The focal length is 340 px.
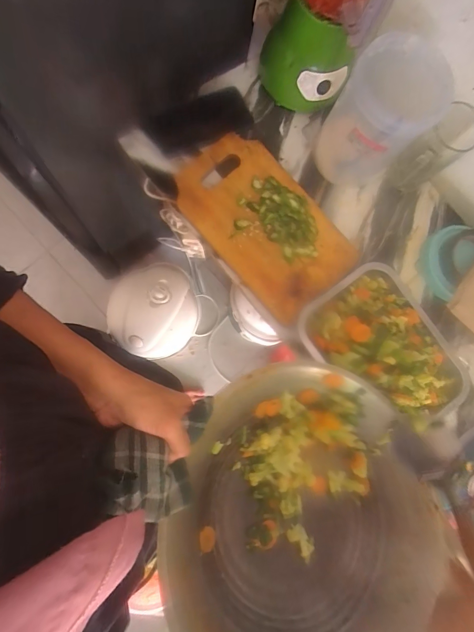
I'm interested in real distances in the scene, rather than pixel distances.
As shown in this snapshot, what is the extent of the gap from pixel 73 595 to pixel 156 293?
850mm

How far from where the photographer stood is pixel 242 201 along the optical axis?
0.525m

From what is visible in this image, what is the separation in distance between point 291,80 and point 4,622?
626mm

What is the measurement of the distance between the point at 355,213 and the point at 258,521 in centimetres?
48.6

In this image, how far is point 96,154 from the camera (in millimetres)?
777

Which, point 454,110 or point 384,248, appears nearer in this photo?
point 454,110

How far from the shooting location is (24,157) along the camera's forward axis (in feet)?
1.772

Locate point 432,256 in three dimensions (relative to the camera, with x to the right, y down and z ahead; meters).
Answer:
(0.329, -0.100, 0.571)

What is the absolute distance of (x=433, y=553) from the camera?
0.435m

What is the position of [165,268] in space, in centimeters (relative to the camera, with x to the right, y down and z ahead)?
(-21.6, -14.4, 103.1)

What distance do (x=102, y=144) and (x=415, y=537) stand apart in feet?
2.974

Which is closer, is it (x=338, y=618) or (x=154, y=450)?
(x=154, y=450)

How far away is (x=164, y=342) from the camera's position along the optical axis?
1003 mm

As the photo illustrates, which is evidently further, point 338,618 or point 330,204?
point 330,204

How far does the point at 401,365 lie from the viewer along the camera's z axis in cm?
47.2

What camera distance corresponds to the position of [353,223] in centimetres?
56.7

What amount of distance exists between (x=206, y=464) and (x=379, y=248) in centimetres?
43.1

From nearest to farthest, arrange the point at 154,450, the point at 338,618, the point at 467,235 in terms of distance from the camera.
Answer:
the point at 154,450 < the point at 338,618 < the point at 467,235

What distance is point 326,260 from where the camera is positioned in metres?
0.536

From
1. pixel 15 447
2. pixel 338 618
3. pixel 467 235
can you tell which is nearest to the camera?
pixel 15 447

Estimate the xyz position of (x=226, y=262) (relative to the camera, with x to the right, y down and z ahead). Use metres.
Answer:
(-0.017, -0.083, 0.526)

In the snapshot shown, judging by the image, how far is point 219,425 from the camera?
41.3 centimetres

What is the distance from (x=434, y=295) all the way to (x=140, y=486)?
20.41 inches
